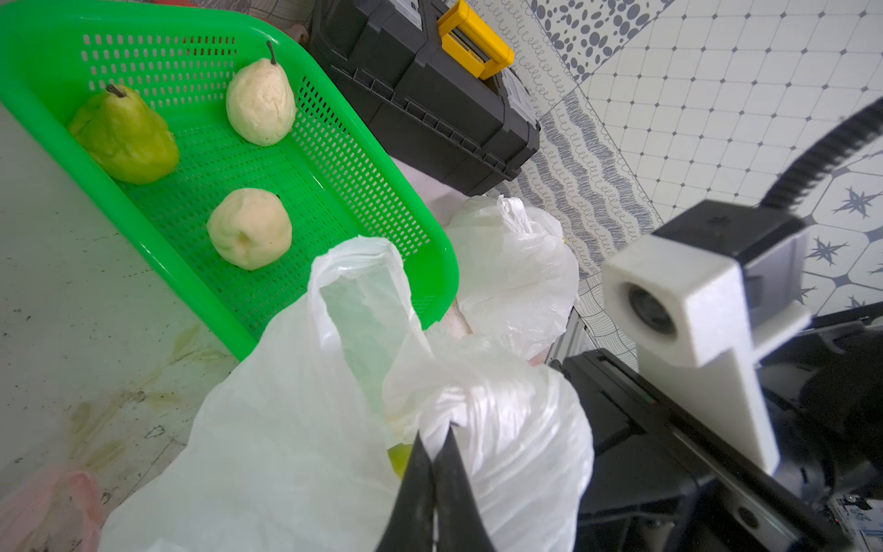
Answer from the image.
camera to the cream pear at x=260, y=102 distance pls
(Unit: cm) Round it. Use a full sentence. Looking through the camera, the cream pear at x=260, y=102 is about 34 centimetres away.
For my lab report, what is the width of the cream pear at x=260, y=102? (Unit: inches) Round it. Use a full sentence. The cream pear at x=260, y=102 has a width of 3 inches.
